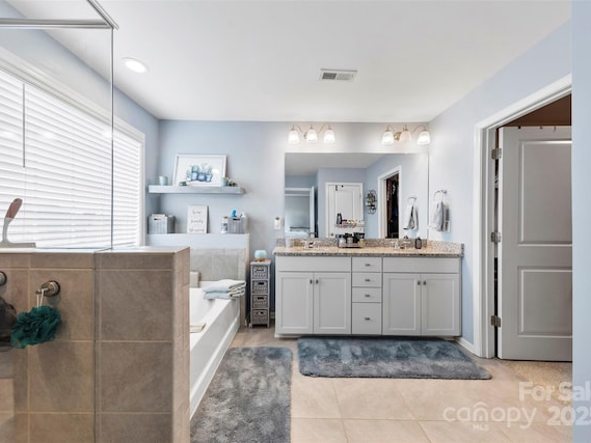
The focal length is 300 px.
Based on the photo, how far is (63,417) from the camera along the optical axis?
3.17ft

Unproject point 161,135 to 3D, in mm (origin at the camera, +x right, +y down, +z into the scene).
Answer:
(-1529, -982, 3435)

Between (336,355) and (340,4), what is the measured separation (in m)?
2.46

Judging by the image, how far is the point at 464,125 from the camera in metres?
2.79

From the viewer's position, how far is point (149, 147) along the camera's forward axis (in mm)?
3223

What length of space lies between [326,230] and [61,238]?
2652 mm

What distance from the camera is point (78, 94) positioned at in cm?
137

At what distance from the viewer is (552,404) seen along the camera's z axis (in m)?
1.92

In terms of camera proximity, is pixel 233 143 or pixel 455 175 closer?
pixel 455 175

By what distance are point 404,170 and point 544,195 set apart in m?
1.31

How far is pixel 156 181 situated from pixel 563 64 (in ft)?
11.7

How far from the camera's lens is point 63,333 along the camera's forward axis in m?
0.97

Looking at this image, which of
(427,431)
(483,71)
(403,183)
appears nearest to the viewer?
(427,431)

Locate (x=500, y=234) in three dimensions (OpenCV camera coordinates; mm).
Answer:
(1708, 113, 2535)

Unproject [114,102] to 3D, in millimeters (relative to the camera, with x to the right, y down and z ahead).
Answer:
(-1550, -1024, 2581)

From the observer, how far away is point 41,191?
108 centimetres

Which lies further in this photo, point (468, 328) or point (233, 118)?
point (233, 118)

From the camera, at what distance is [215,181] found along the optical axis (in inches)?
134

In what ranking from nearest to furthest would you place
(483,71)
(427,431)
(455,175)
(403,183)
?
(427,431), (483,71), (455,175), (403,183)

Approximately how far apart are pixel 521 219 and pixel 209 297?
2781 mm

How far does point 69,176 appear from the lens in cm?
116

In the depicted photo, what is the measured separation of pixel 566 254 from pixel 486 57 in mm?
1713

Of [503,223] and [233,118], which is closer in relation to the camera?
[503,223]
